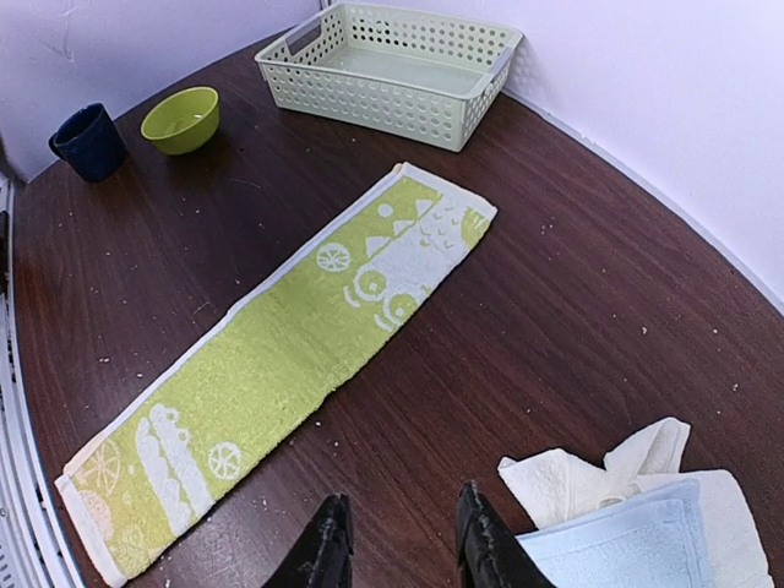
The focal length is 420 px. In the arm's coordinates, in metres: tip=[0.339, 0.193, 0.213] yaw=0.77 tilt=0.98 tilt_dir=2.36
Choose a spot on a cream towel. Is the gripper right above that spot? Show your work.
Cream towel: pixel (589, 472)
Spot straight below the gripper: (413, 522)
Error right in the image ≈ 0.126 m
Error up in the image ≈ 0.024 m
Image right, in the arm's axes = (cos(yaw), sin(yaw)) = (cos(0.77), sin(0.77)) = (0.718, 0.696)
Image up, in the arm's axes = (-sin(yaw), cos(yaw)) = (-0.696, 0.718)
Move = error right × image right + error up × image up = 0.126 × (0.718, 0.696) + 0.024 × (-0.696, 0.718) = (0.074, 0.105) m
New position = tip + move = (0.339, 0.193) + (0.074, 0.105) = (0.413, 0.298) m
Distance to move = √(0.074² + 0.105²) = 0.128 m
Lined up (within 0.02 m)? 0.128 ≥ 0.02, so no
